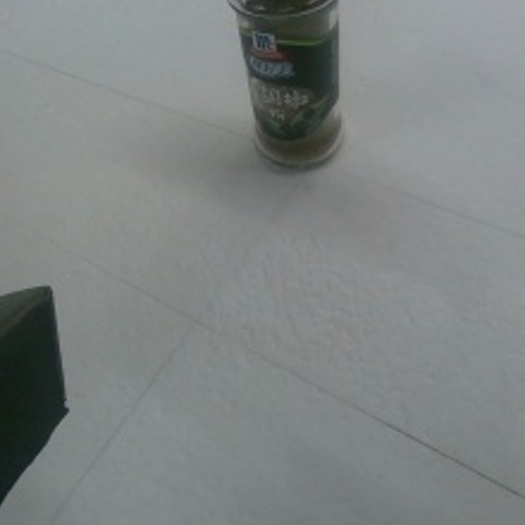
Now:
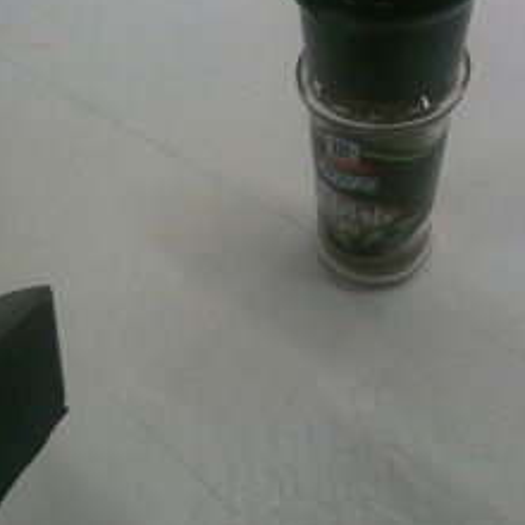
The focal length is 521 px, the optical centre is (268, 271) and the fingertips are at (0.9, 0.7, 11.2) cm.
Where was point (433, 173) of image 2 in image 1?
[333, 59]
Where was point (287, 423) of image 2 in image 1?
[250, 269]
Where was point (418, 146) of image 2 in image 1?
[319, 33]
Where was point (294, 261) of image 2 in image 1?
[238, 159]
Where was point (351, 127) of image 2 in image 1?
[268, 20]
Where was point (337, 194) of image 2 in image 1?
[265, 84]
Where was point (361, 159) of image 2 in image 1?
[278, 47]
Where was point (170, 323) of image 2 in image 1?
[146, 215]
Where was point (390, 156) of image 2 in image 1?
[299, 42]
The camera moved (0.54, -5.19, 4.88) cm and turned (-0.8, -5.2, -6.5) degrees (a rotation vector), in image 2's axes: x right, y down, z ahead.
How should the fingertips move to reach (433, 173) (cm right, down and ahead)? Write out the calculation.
Same point in image 1: (333, 59)
Lens distortion: small
Corrected for the turn = (333, 59) rotated by (0.8, 5.2, 6.5) degrees = (407, 58)
Shift in y = 58 - 173 = -115 px
Pixels from centre = 58 - 271 = -213 px
Depth = (focal length * move down - pixels from centre * move ahead) / shift = (521 * (-5.19) - (-213) * 4.88) / (-115) = (-2703.99 - (-1039.44)) / (-115) = -1664.55 / (-115) = 14.5 cm
Right of the camera = (x - centre x) * depth / focal length = (433 - 268) * 14.5 / 521 = 4.6 cm
Down from the camera = (y - centre y) * depth / focal length = (173 - 271) * 14.5 / 521 = -2.7 cm
Offset = (right, down, depth) - fingertips = (4.6, -2.7, 14.5) - (0.9, 0.7, 11.2) = (3.7, -3.4, 3.3) cm
Is that point where the fingertips would close? no
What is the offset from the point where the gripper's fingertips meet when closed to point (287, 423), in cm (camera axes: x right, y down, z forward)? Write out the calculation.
Same point in image 1: (250, 269)
Lens distortion: small
Corrected for the turn = (250, 269) rotated by (0.8, 5.2, 6.5) degrees = (298, 262)
Shift in y = 262 - 423 = -161 px
Pixels from centre = 262 - 271 = -9 px
Depth = (focal length * move down - pixels from centre * move ahead) / shift = (521 * (-5.19) - (-9) * 4.88) / (-161) = (-2703.99 - (-43.92)) / (-161) = -2660.07 / (-161) = 16.5 cm
Right of the camera = (x - centre x) * depth / focal length = (287 - 268) * 16.5 / 521 = 0.6 cm
Down from the camera = (y - centre y) * depth / focal length = (423 - 271) * 16.5 / 521 = 4.8 cm
Offset = (right, down, depth) - fingertips = (0.6, 4.8, 16.5) - (0.9, 0.7, 11.2) = (-0.3, 4.1, 5.3) cm
Is that point where the fingertips would close? no
